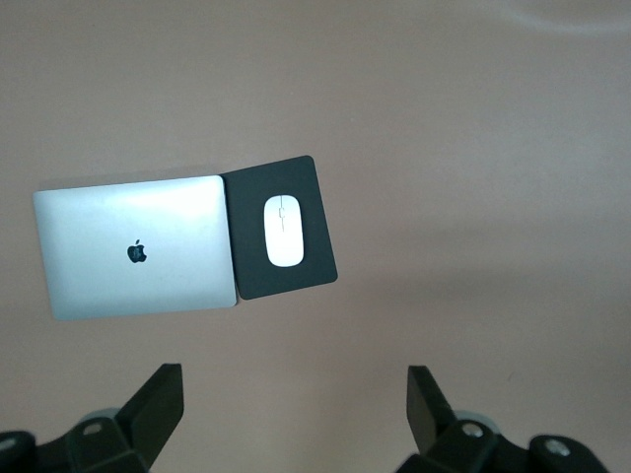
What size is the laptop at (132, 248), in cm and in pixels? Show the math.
Physical size ≈ 30.2 cm
Opposite edges: (42, 257), (229, 240)
Size in pixels = sqrt((229 - 42)^2 + (257 - 240)^2) = 188 px
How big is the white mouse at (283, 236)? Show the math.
Physical size ≈ 11.4 cm
Opposite edges: (280, 195), (286, 266)
Size in pixels = sqrt((286 - 280)^2 + (266 - 195)^2) = 71 px
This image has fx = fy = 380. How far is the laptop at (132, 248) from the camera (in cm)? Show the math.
Depth = focal length * physical size / size in pixels = 380 * 30.2 / 188 = 61.0 cm
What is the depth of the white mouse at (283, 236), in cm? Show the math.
Depth = focal length * physical size / size in pixels = 380 * 11.4 / 71 = 61.0 cm
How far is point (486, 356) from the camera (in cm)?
64.6
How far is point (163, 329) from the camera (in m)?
0.63
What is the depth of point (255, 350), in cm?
63.9
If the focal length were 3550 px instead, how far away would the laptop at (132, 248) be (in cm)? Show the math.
Depth = focal length * physical size / size in pixels = 3550 * 30.2 / 188 = 570.3 cm
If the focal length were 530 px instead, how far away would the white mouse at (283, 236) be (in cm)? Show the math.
Depth = focal length * physical size / size in pixels = 530 * 11.4 / 71 = 85.1 cm
